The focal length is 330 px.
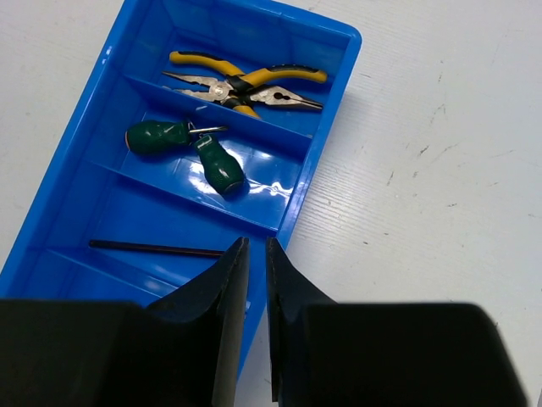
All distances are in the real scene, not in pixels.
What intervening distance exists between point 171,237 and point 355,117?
0.721 ft

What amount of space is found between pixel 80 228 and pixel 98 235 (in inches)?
0.98

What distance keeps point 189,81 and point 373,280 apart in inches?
10.27

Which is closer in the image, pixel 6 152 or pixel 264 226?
pixel 264 226

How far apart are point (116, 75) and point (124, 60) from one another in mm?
16

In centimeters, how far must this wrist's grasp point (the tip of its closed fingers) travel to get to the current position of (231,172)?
16.3

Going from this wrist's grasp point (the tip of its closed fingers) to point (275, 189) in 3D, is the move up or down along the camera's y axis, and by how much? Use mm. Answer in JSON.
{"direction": "up", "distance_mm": 35}

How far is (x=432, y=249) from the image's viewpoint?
12.39 inches

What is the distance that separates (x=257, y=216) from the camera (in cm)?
32.5

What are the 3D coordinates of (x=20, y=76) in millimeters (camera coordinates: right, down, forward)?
(-276, -145, 361)

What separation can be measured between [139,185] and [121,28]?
14.0 cm

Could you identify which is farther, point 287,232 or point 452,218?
point 452,218

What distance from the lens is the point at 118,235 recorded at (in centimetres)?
33.0

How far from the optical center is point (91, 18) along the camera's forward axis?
0.364 meters

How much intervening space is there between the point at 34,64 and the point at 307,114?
0.307 m

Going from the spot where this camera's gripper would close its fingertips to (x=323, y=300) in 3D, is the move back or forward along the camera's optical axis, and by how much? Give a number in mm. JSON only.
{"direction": "back", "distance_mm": 66}

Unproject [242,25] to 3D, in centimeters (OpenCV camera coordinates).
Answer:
(-2.5, -16.3, 29.3)

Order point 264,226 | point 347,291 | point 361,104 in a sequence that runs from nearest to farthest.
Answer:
point 264,226, point 347,291, point 361,104

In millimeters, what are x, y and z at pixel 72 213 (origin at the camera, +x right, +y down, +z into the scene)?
(-175, 4, 289)

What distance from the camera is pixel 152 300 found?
323 mm

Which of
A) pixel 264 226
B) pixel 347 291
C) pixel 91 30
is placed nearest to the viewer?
pixel 264 226

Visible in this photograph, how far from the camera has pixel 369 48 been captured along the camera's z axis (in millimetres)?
342

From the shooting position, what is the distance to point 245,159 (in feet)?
1.091

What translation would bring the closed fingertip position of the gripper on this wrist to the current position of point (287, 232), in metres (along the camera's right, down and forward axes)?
(0.018, 0.001, 0.094)

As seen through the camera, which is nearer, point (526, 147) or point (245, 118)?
point (245, 118)

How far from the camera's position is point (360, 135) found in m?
0.331

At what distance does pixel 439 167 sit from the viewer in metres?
0.324
